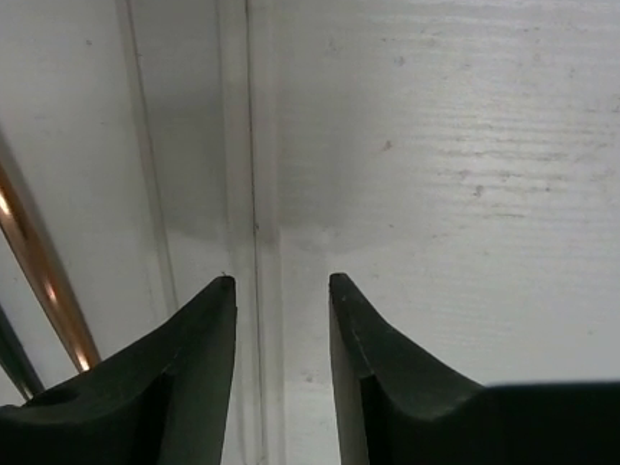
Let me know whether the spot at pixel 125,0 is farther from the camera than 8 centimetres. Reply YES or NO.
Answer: YES.
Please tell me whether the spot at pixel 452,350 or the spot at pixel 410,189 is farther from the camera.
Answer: The spot at pixel 452,350.
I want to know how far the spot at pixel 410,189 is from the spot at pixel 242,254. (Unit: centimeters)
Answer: 5.1 centimetres.
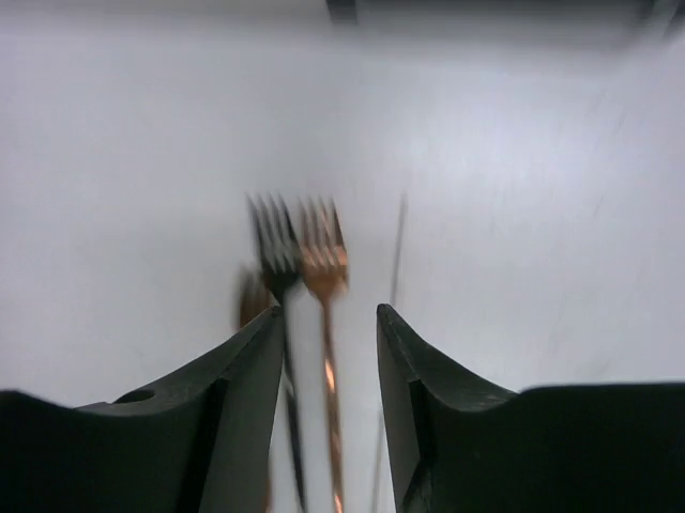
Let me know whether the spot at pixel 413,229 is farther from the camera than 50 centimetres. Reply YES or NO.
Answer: NO.
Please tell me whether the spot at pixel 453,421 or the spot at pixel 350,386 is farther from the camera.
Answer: The spot at pixel 350,386.
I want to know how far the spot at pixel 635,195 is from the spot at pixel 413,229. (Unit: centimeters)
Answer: 12.7 centimetres.
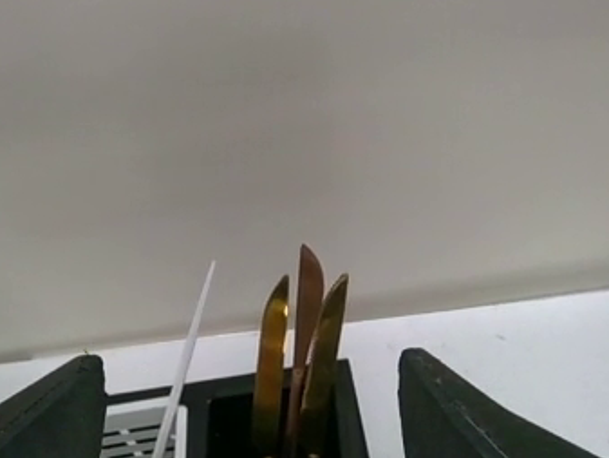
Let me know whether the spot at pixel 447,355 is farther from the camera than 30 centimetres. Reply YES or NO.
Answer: YES.
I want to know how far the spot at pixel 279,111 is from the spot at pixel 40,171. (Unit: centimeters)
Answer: 18.2 centimetres.
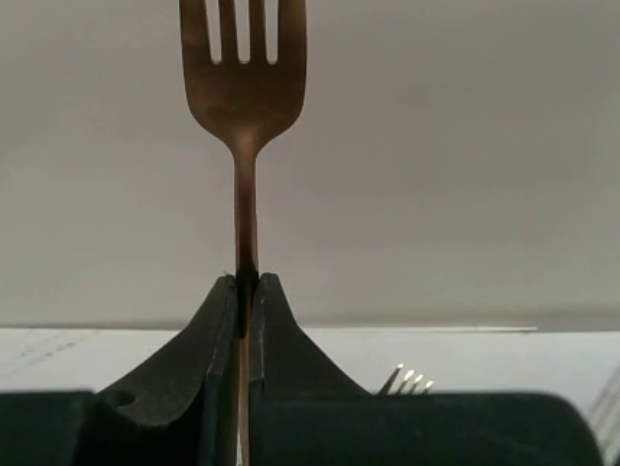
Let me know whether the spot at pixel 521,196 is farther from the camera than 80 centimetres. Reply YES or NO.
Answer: NO.
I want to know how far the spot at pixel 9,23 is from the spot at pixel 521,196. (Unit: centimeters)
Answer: 34.5 centimetres.
